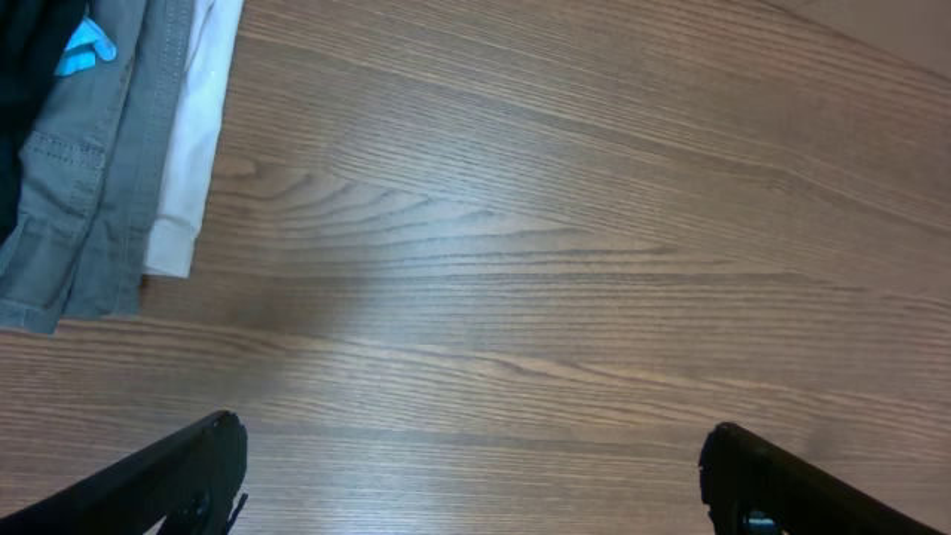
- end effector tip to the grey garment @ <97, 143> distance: 30.3 cm.
